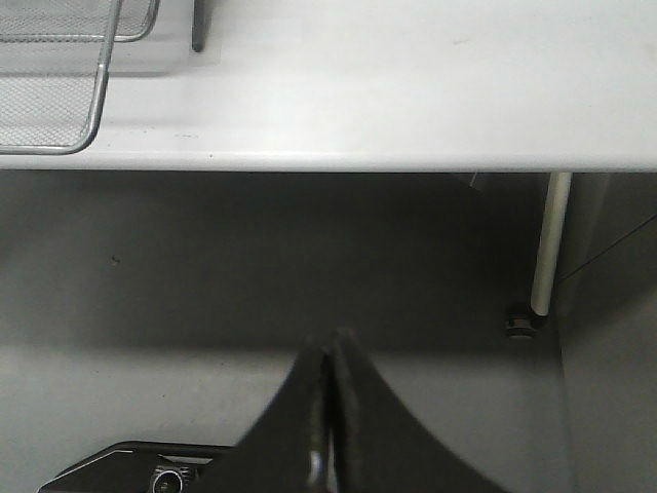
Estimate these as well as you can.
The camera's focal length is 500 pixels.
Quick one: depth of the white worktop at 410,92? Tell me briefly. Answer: About 18 inches.
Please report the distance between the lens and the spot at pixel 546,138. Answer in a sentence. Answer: The camera is 17 inches from the spot at pixel 546,138.
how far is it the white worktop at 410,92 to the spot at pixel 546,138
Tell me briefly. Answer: Approximately 5 inches.
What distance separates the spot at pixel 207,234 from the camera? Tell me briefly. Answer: Estimated at 44 inches.
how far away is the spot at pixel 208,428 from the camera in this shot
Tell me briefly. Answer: About 38 inches from the camera.
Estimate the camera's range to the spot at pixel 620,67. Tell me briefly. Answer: Somewhere near 18 inches.
